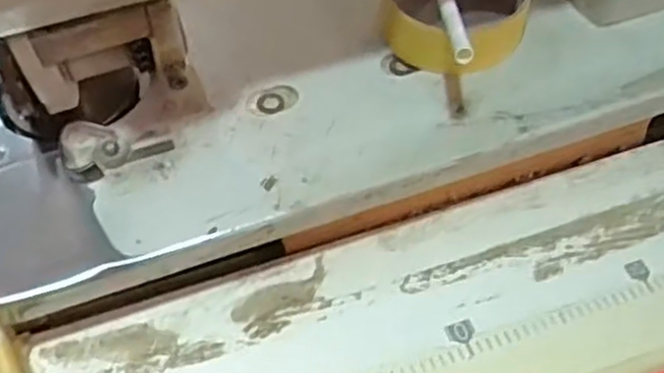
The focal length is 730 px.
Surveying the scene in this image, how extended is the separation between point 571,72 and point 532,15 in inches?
1.83

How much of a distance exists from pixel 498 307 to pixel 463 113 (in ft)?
0.33

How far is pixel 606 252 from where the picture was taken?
38.9 cm

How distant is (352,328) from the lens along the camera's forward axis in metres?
0.36

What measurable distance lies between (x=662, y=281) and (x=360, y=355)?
16.1 cm

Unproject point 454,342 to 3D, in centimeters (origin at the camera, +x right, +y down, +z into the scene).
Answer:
(6.0, 7.6, 36.0)

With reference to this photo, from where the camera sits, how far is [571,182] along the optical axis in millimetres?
412

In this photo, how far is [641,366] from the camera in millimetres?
348

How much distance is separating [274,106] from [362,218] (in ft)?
0.26

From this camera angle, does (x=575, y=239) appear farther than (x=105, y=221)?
Yes

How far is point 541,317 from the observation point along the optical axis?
36.8cm

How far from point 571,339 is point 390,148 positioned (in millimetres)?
128

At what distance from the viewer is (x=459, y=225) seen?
1.308 ft

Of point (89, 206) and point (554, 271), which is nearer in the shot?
point (89, 206)

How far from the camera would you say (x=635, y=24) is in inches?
15.90

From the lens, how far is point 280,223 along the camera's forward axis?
0.35 meters

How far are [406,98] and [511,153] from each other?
60mm

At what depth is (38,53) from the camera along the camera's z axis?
1.023 ft

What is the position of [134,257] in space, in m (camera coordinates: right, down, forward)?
(-0.089, 0.032, 0.331)

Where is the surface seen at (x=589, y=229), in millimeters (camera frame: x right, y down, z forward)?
(140, 23, 397)

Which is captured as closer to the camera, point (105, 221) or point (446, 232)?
point (105, 221)
